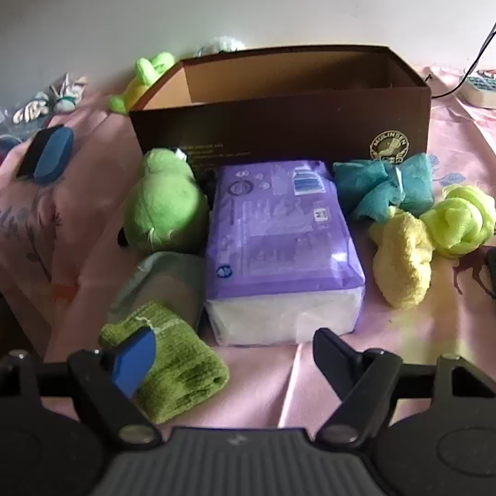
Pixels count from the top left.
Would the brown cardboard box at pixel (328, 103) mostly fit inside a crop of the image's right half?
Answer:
Yes
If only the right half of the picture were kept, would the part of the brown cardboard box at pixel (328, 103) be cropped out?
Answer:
No
